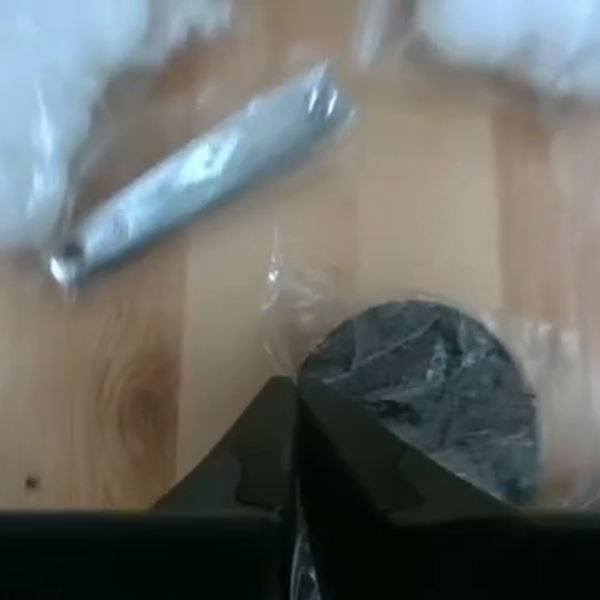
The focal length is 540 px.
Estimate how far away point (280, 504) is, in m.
0.059
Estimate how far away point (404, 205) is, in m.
0.147
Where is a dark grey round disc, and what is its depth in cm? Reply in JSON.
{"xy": [409, 359], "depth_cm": 13.3}
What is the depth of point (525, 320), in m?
0.150
